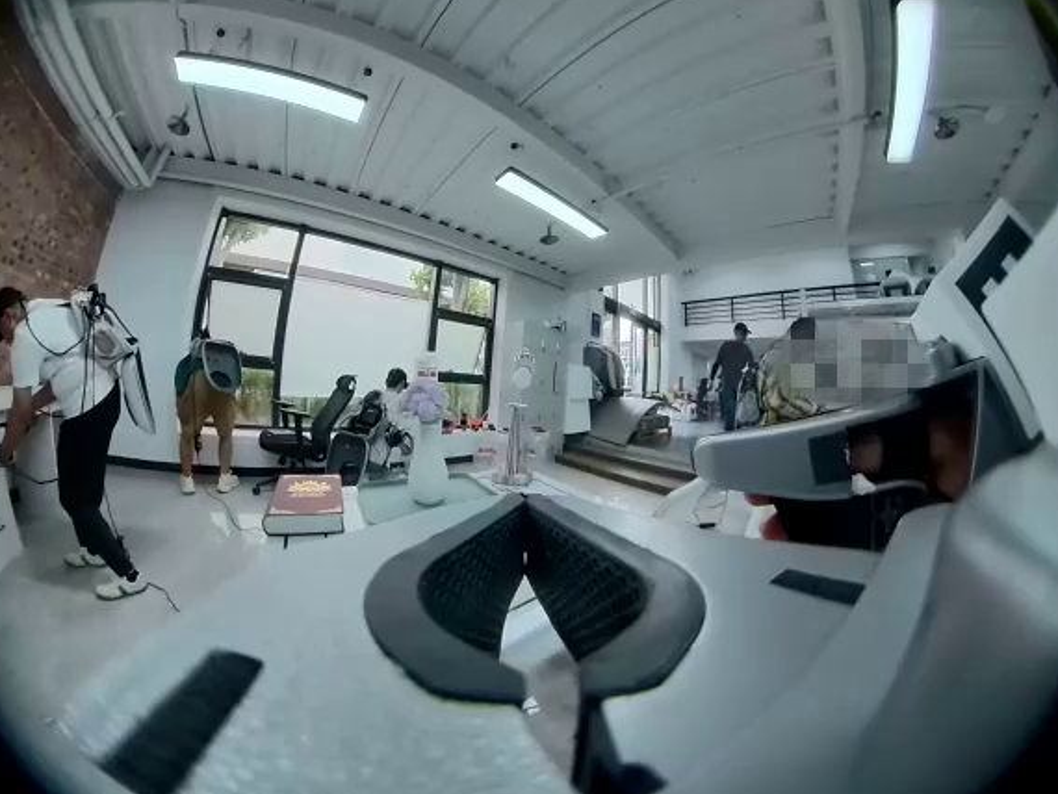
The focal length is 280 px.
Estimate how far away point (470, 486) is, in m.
0.783
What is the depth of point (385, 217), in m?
2.616
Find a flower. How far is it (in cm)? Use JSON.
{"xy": [424, 399], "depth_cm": 62.8}
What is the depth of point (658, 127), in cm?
147.5
